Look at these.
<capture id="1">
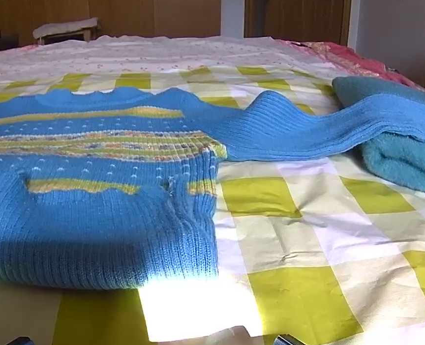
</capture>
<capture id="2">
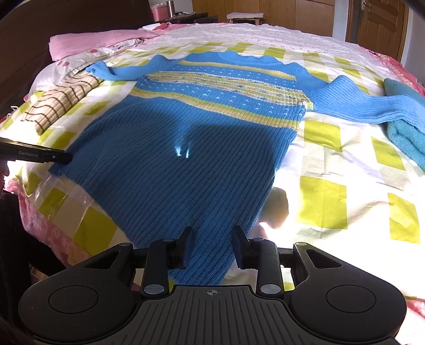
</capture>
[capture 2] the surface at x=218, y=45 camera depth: 54 cm.
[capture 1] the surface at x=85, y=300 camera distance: 18 cm.
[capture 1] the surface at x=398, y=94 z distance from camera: 41 cm.
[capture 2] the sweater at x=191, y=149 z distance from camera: 23 cm.
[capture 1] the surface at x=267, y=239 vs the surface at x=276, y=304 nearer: The surface at x=276, y=304.
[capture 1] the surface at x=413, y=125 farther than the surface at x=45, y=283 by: 14 cm.
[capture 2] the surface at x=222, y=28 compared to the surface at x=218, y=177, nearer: The surface at x=218, y=177.
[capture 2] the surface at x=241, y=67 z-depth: 36 cm.
